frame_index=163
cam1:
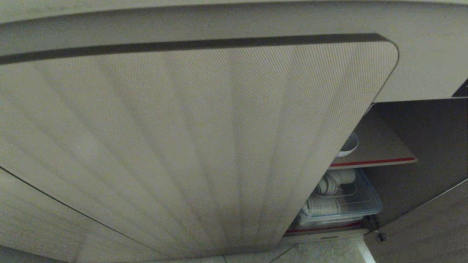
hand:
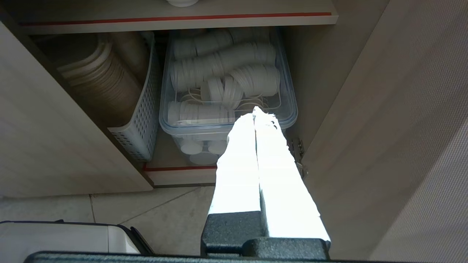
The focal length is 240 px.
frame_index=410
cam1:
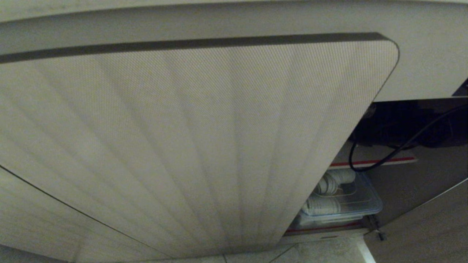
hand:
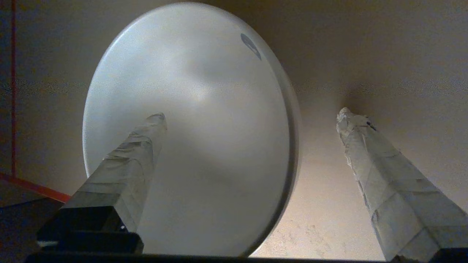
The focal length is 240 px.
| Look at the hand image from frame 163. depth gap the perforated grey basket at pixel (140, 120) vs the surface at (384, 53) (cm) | 32.2 |
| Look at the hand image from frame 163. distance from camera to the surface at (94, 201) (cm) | 71.5 |
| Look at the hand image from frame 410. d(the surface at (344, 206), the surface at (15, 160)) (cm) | 34.9 |
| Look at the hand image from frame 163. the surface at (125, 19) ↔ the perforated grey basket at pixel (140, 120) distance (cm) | 27.0 |
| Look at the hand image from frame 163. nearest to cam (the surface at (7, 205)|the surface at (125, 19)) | surface at (125, 19) |
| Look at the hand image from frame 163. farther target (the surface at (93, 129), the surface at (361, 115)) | surface at (93, 129) |
